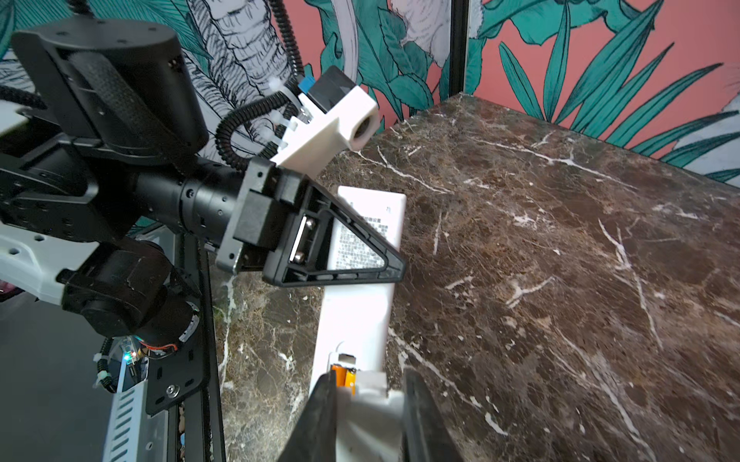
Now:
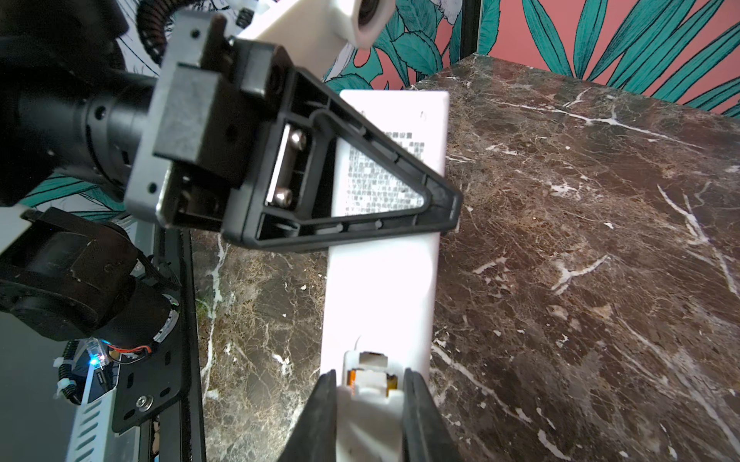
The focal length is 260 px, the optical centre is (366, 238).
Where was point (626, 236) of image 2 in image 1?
[568, 261]
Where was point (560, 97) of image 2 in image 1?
[529, 138]
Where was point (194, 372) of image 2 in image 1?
[212, 367]
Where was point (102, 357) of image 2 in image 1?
[134, 354]
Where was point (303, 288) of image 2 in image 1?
[305, 298]
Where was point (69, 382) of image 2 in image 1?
[107, 374]
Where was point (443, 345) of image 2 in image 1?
[417, 347]
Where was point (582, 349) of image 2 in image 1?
[524, 351]
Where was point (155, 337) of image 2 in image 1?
[180, 338]
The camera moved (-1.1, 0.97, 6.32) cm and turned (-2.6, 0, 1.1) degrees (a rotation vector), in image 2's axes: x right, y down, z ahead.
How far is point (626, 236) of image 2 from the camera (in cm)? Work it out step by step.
Same point in image 1: (568, 261)
Lens distortion: small
Corrected for the turn = (568, 261) rotated by (2.6, 0, -1.1) degrees = (568, 245)
Shift in x = 568 - 626 = -58 px
Pixels from centre = 568 - 366 = 202 px
Depth = (focal length × move right - pixels from centre × move ahead) / shift = (260 × (-1.1) - 202 × 6.32) / (-58) = (-286 - 1276.64) / (-58) = -1562.64 / (-58) = 26.9 cm
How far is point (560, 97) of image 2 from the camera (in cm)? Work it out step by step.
Same point in image 1: (529, 138)
Lens distortion: small, but non-square pixels can throw off triangulation
Depth by eye ≈ 43.9 cm
